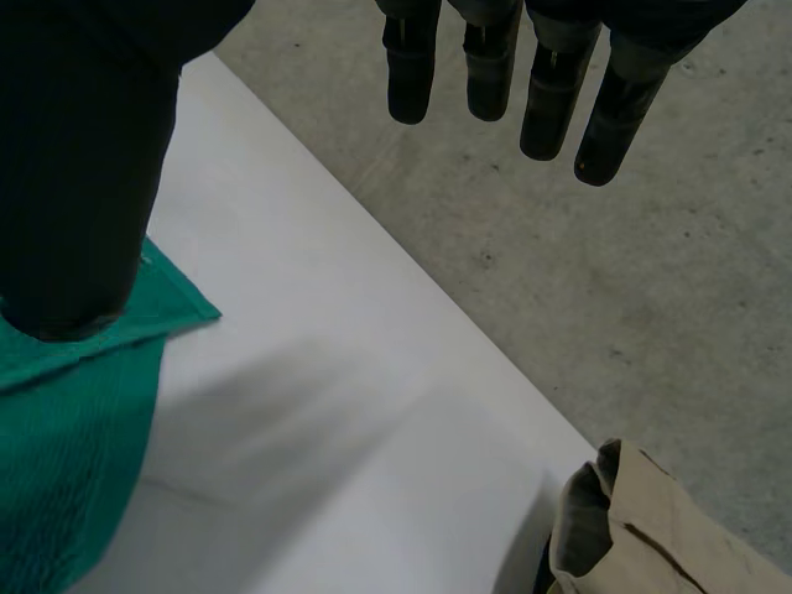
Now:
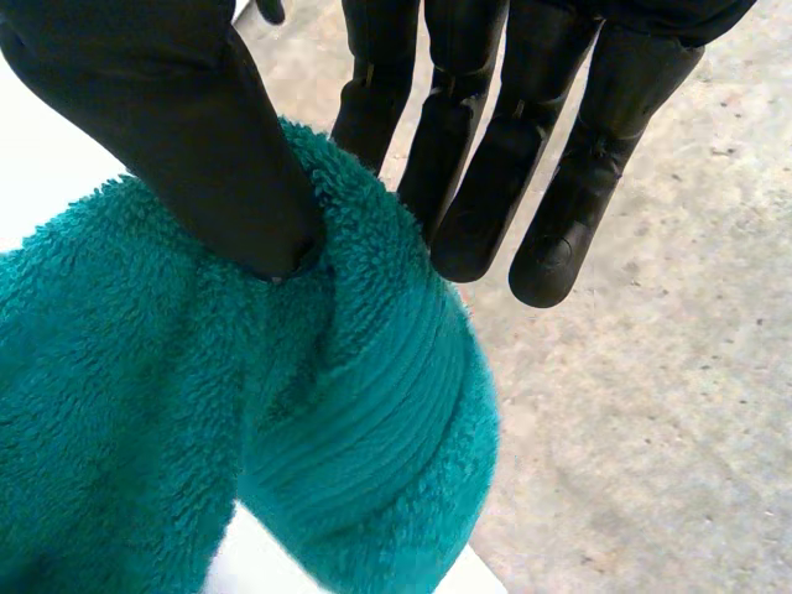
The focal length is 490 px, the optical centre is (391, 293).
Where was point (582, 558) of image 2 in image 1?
[610, 352]
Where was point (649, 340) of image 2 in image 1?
[696, 130]
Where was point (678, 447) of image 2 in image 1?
[719, 238]
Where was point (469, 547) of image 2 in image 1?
[500, 351]
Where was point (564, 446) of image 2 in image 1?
[599, 245]
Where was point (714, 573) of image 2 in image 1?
[741, 355]
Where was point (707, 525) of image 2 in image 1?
[739, 311]
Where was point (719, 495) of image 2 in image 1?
[756, 282]
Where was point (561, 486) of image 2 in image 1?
[594, 286]
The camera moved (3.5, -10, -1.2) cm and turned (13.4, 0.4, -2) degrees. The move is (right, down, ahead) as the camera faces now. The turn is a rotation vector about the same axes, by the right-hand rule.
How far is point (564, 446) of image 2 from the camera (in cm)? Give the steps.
Same point in image 1: (599, 245)
Lens distortion: small
Corrected for the turn = (599, 245) rotated by (-13.4, -0.4, 2) degrees = (596, 367)
Parallax in y = 367 - 446 = -79 px
Pixels from centre = 367 - 293 = 74 px
Depth = (focal length · move down - pixels from centre · move ahead) / parallax = (490 · (-10) - 74 · (-1.2)) / (-79) = (-4900 - (-88.8)) / (-79) = -4811.2 / (-79) = 60.9 cm
